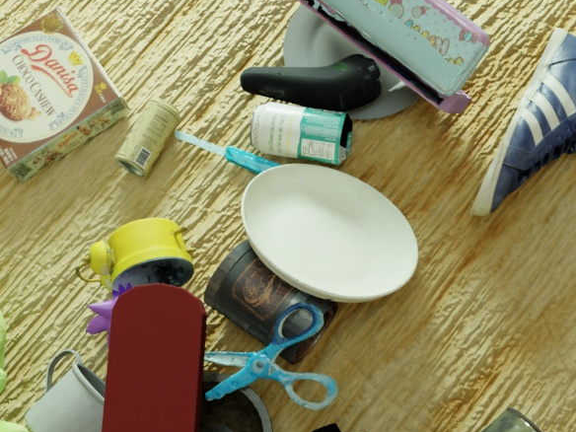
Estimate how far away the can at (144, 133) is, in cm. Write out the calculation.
Edges: (168, 103), (127, 170)
True span across the view ≈ 8.4 cm
Span in pixels = √((168 − 127)² + (170 − 103)²) = 79 px
Focal length ≈ 910 px
Depth = focal length × true span / span in pixels = 910 × 8.4 / 79 = 96.8 cm
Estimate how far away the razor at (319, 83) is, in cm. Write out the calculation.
Edges: (242, 88), (380, 71)
True span across the view ≈ 14.9 cm
Span in pixels = √((380 − 242)² + (88 − 71)²) = 139 px
Depth = focal length × true span / span in pixels = 910 × 14.9 / 139 = 97.5 cm
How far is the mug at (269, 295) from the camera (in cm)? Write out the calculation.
Edges: (218, 266), (319, 338)
True span across the view ≈ 12.2 cm
Span in pixels = √((319 − 218)² + (338 − 266)²) = 124 px
Depth = focal length × true span / span in pixels = 910 × 12.2 / 124 = 89.5 cm
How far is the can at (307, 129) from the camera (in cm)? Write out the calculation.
Edges: (250, 125), (351, 140)
True span across the view ≈ 10.7 cm
Span in pixels = √((351 − 250)² + (140 − 125)²) = 102 px
Depth = focal length × true span / span in pixels = 910 × 10.7 / 102 = 95.5 cm
